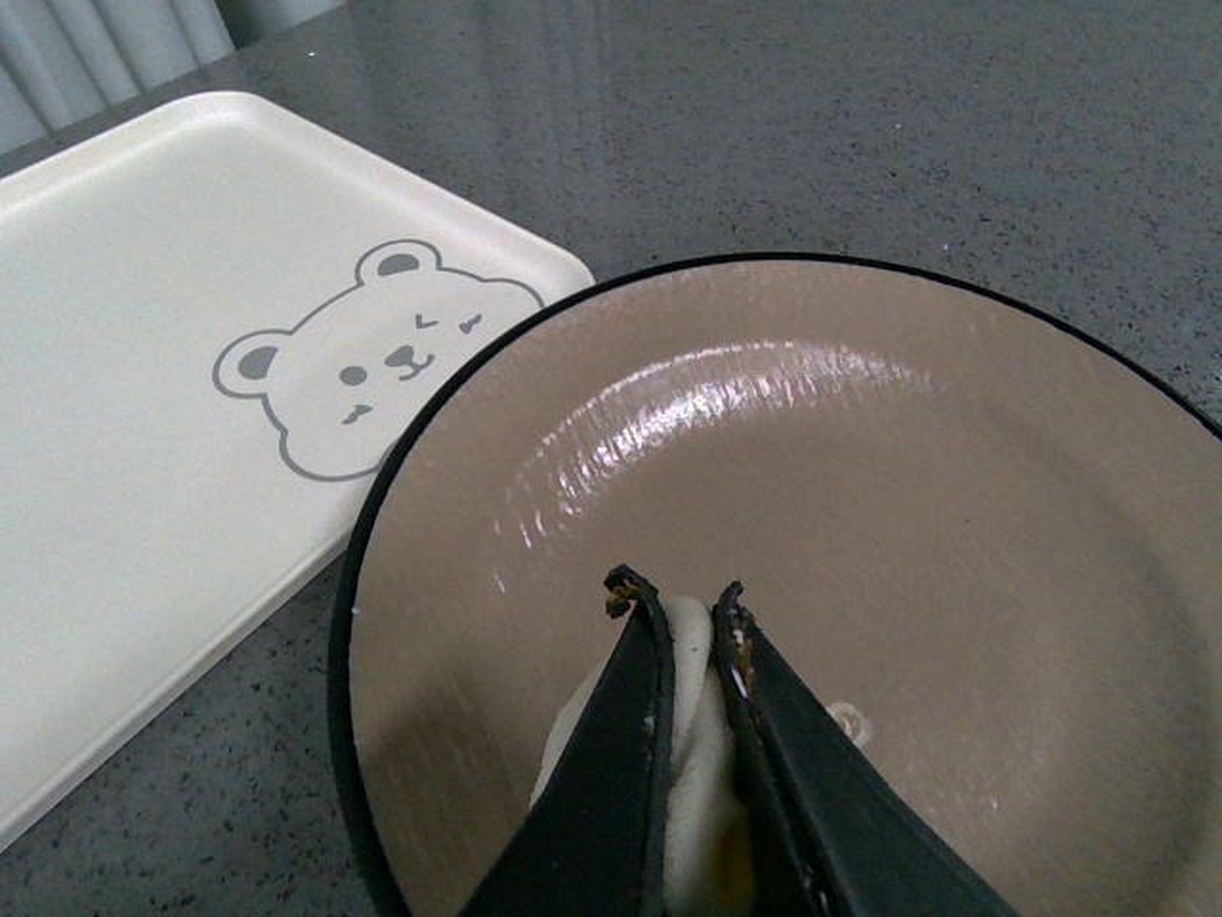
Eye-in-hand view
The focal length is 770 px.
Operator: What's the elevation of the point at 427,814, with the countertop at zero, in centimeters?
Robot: 4.1 cm
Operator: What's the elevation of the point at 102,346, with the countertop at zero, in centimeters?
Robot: 0.0 cm
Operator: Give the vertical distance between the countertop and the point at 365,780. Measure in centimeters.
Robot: 4.8 cm
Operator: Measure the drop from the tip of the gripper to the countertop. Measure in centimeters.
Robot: 9.3 cm
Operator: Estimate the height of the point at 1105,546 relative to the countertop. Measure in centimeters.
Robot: 2.4 cm
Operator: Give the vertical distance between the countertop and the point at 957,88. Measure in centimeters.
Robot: 0.0 cm
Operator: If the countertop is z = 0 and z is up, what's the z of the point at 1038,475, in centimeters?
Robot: 2.4 cm
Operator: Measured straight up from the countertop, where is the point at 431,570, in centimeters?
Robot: 3.8 cm
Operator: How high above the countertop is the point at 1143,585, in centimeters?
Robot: 2.4 cm
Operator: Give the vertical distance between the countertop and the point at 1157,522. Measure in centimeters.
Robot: 3.1 cm
